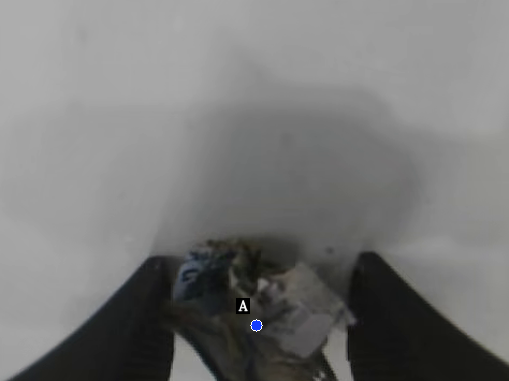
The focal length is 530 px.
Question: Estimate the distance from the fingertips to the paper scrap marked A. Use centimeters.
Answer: roughly 2.3 cm

